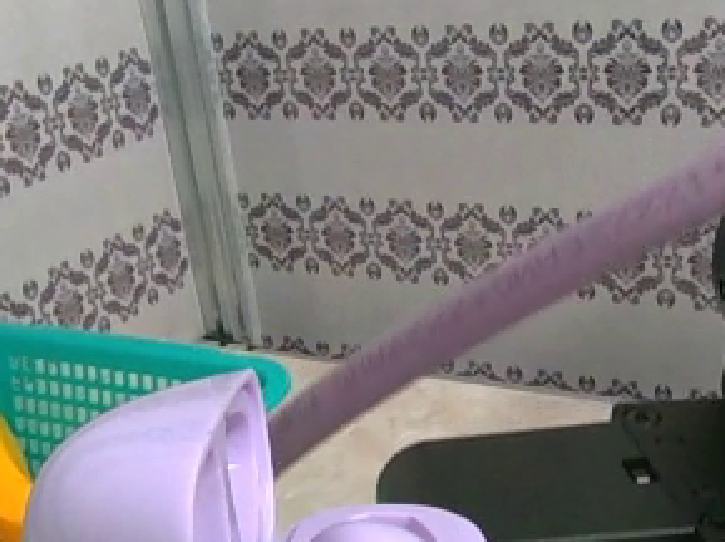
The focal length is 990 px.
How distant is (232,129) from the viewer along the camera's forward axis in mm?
834

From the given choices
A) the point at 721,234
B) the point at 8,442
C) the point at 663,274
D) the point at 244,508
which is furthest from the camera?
the point at 663,274

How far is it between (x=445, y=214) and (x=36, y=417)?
336 mm

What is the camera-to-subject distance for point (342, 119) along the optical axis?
30.78 inches

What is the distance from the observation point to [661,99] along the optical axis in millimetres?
660

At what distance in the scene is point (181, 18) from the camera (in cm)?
79.6

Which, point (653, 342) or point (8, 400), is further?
point (653, 342)

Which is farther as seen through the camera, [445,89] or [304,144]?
[304,144]

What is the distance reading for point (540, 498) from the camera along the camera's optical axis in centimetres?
17.0

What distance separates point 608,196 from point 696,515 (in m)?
0.558

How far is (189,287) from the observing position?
876 mm

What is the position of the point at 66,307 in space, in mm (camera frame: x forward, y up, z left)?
(748, -28, 222)

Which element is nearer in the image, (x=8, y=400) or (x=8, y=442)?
(x=8, y=442)

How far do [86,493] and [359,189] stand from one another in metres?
0.736

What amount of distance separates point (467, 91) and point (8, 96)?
1.047ft

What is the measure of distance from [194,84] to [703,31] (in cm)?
39.5

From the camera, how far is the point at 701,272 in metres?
0.689

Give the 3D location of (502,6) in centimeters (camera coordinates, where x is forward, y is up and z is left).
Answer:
(68.7, 17.9, -9.6)

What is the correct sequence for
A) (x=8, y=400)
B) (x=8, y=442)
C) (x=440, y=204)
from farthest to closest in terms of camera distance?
(x=440, y=204) → (x=8, y=400) → (x=8, y=442)

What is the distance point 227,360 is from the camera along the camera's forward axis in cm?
55.2

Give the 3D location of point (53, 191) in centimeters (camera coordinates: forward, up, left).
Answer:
(72.8, 5.6, 22.4)

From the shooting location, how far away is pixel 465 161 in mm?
744

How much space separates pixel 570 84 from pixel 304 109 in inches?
8.53
